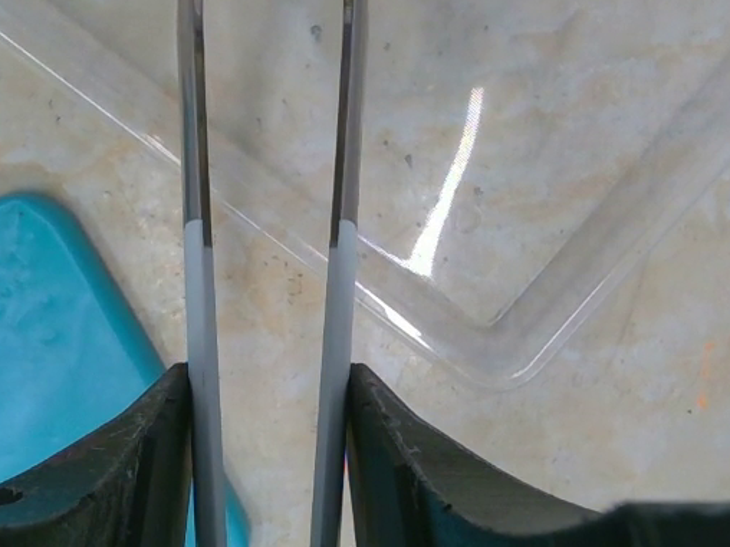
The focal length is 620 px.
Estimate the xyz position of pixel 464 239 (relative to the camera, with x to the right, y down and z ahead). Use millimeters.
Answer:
(38, -13, 248)

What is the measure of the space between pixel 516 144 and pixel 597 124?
0.031m

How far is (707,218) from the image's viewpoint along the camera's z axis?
0.262 m

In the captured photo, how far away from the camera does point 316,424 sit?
0.840 feet

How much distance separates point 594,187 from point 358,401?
0.170 m

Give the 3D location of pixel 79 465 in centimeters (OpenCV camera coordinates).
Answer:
(-3.9, 2.6, 8.0)

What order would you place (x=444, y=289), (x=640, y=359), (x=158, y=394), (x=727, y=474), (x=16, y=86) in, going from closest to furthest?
(x=158, y=394) → (x=16, y=86) → (x=444, y=289) → (x=640, y=359) → (x=727, y=474)

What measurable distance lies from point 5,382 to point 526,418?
0.213m

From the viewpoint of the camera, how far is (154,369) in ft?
0.768

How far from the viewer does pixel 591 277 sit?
0.853 ft

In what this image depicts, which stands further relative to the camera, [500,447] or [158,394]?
[500,447]

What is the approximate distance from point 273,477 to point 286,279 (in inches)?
3.44

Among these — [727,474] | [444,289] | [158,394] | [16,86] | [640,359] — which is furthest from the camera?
[727,474]

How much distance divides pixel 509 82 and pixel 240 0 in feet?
0.332

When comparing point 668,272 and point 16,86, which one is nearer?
point 16,86

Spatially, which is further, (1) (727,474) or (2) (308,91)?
(1) (727,474)

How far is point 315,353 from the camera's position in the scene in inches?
9.83

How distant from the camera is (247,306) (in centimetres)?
24.1

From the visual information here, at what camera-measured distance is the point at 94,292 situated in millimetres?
221

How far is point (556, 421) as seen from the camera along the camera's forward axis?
0.898 ft

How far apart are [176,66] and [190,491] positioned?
15.7 cm

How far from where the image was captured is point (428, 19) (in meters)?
0.226

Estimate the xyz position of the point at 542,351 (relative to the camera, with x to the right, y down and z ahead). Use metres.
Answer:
(0.072, 0.032, 0.264)
